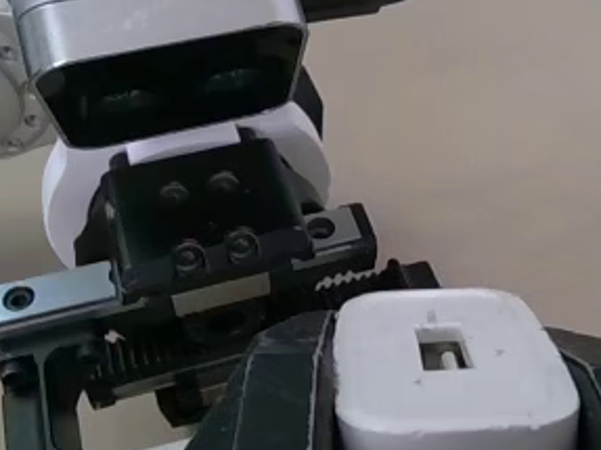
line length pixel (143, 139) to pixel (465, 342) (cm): 9.1
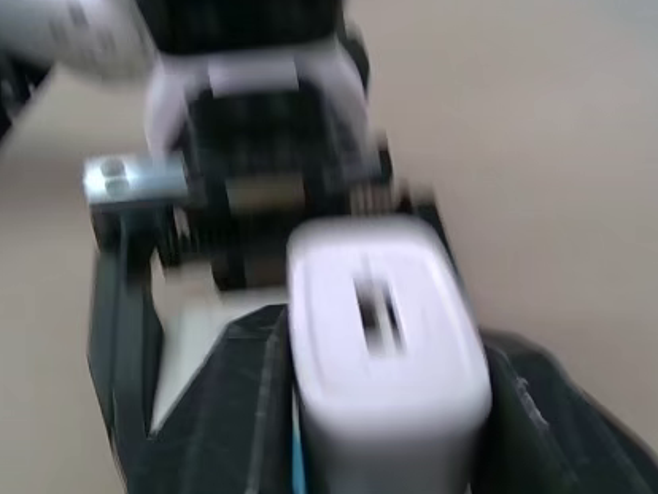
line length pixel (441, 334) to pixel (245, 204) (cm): 8.7
